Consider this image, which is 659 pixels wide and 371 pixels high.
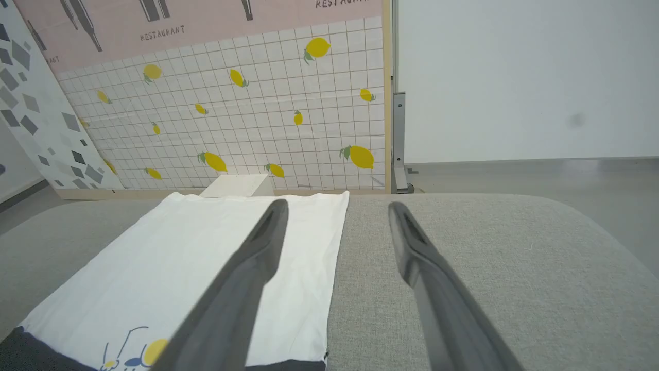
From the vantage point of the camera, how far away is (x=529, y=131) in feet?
2.840

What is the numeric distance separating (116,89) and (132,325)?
98.7 centimetres

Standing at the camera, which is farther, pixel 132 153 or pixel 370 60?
pixel 132 153

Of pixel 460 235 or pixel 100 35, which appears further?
pixel 100 35

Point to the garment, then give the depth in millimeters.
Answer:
[195, 257], 325 millimeters

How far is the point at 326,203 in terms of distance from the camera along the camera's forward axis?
0.400 metres

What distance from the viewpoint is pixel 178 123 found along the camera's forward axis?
92.3cm

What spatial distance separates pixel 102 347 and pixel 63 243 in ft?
0.929

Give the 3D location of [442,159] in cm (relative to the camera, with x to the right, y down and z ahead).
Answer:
(44.1, -9.8, 97.9)

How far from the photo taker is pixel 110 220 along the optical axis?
44.1 centimetres

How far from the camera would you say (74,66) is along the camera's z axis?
2.852 feet

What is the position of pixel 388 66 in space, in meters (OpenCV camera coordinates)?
(0.163, -0.322, 0.687)

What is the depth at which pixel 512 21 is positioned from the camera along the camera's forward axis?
2.343 ft

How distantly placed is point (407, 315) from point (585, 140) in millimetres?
1059

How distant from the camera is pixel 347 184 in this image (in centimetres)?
91.5

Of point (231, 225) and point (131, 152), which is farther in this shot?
point (131, 152)

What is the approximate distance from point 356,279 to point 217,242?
19.8 centimetres

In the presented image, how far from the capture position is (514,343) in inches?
7.99
